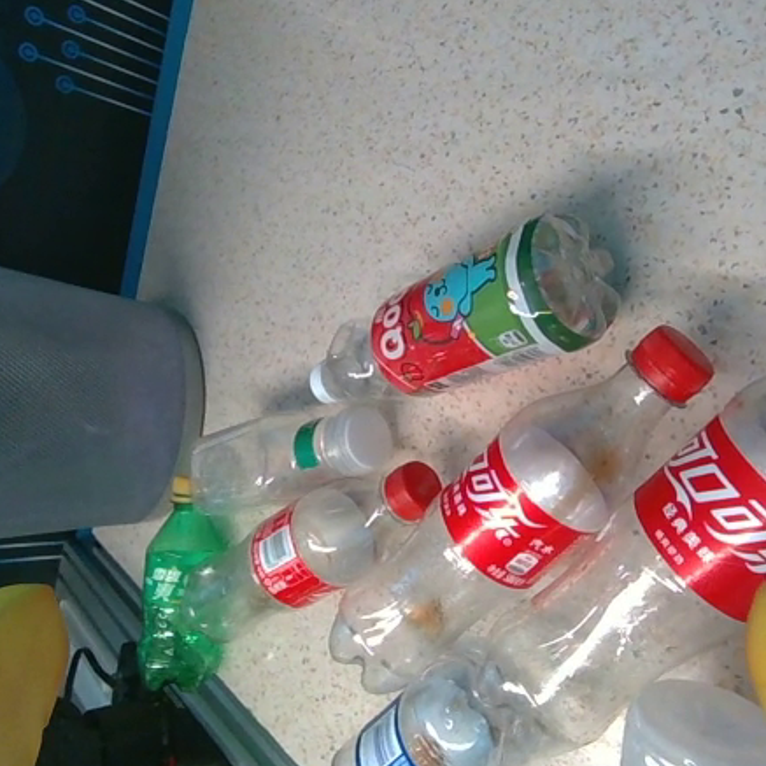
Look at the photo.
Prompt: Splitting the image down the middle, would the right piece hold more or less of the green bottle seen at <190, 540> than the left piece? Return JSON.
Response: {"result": "less"}

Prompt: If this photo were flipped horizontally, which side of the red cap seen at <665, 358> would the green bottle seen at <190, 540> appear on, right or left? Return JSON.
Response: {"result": "right"}

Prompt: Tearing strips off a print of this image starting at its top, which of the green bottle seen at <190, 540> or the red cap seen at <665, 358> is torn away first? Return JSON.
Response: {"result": "the red cap"}

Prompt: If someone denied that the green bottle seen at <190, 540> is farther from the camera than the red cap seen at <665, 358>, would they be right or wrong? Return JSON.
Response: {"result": "wrong"}

